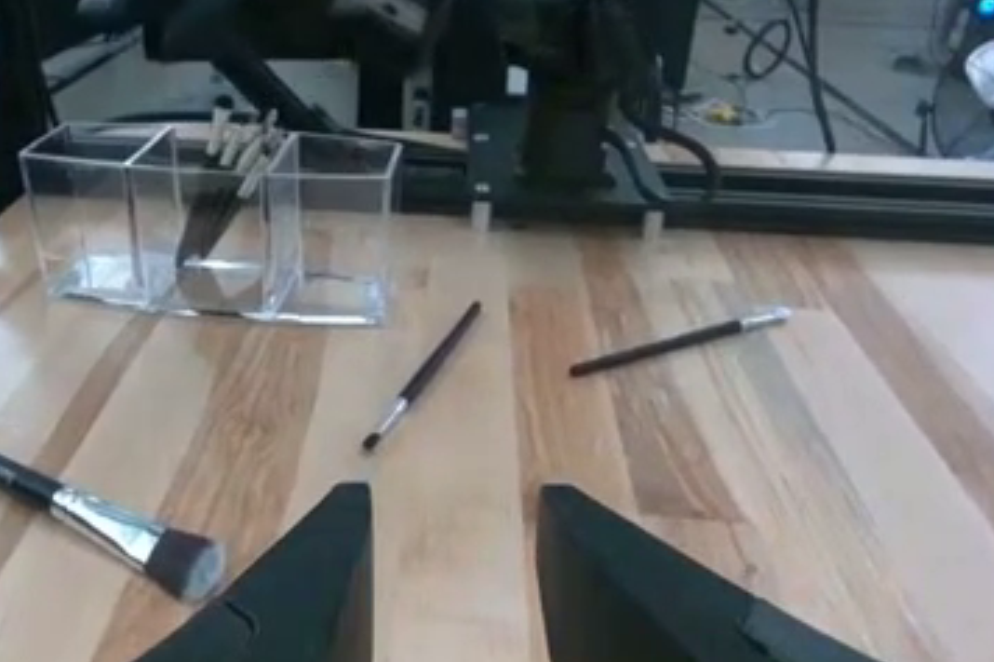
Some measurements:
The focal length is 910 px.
(1) In the hand cam, gripper up or down to aim squarely at the makeup brush seen at (163,551)?
[A] down [B] up
Solution: [A]
(2) Give the distance from the end effector fingertips to the thin dark brush handle seen at (730,328).
[A] 24.7 in [B] 15.3 in
Solution: [B]
(3) left or right for the makeup brush seen at (163,551)
[A] left [B] right
Solution: [A]
